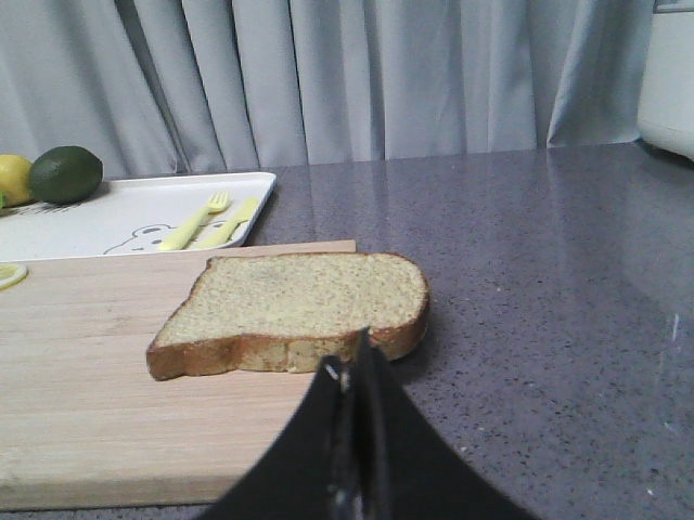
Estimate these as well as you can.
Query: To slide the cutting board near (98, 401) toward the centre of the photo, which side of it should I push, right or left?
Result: left
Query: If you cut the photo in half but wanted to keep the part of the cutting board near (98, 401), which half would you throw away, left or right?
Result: right
